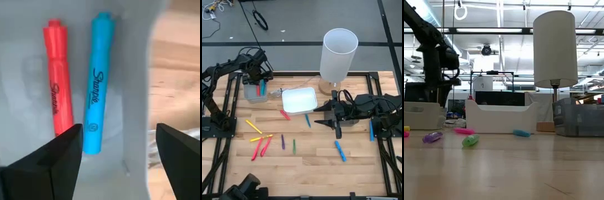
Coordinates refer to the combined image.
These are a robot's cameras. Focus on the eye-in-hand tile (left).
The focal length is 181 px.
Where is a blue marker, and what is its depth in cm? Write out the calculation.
Pixel: (97, 83)
Edges: (92, 155), (103, 13)
Span in pixels = √((103 − 92)² + (155 − 13)²) = 142 px
Actual span ≈ 11.6 cm
Depth = focal length × actual span ÷ span in pixels = 181 × 11.6 ÷ 142 = 14.8 cm
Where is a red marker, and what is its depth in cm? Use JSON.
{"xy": [57, 83], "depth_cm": 14.3}
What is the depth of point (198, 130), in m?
0.17
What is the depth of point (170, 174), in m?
0.09
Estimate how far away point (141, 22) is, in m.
0.16
